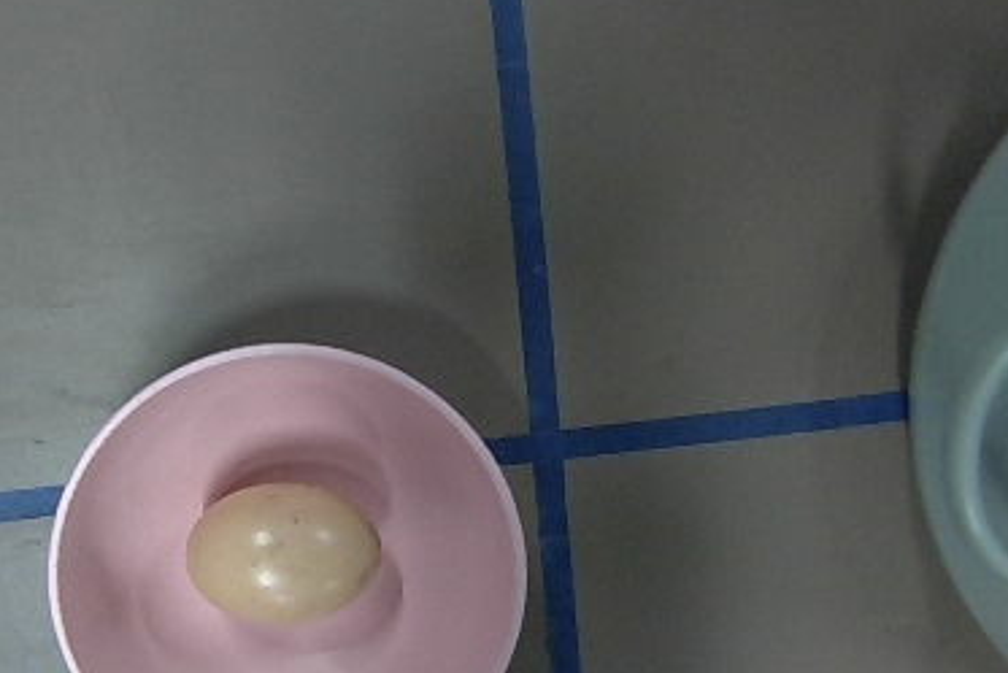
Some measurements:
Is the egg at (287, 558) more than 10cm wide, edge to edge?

No

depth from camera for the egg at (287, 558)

The distance between the lens and the egg at (287, 558) is 36.0cm.

